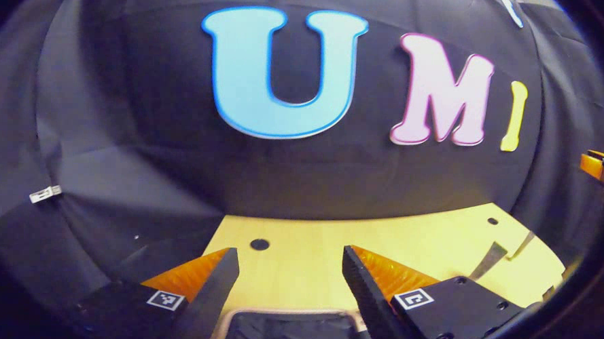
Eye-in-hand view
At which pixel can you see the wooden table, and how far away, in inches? (304, 251), 21.8 inches
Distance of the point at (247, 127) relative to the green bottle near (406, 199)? I don't see any green bottle in this image.
